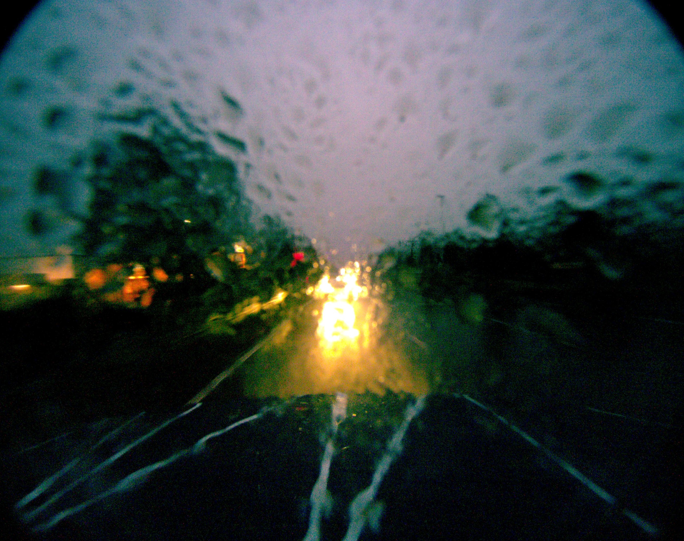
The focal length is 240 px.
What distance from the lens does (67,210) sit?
6.49 metres

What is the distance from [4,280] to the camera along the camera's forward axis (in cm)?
2957

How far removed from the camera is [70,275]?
1500 inches

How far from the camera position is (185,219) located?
204 inches

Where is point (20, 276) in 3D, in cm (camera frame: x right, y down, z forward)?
(-4190, 40, 3123)

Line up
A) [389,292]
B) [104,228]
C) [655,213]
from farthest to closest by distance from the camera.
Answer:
[655,213]
[389,292]
[104,228]

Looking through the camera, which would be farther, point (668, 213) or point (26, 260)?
point (26, 260)

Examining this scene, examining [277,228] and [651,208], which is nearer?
[277,228]

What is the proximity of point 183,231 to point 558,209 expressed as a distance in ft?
137

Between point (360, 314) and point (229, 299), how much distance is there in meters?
26.1

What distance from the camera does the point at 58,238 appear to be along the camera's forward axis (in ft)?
25.3

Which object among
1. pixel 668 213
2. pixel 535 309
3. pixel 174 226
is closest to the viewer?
pixel 174 226

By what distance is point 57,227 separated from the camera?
7.36 m

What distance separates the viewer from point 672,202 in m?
32.8

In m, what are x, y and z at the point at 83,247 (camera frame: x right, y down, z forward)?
(-7.43, -0.74, 6.86)

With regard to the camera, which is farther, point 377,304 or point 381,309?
point 377,304

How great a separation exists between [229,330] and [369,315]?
5.05m

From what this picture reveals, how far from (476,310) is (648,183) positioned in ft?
145

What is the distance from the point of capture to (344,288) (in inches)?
627

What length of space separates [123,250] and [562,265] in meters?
19.3

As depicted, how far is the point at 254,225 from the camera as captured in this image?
29.9 ft

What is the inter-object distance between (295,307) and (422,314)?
607 centimetres

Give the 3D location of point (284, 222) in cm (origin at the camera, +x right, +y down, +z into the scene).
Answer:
(-503, -433, 2049)
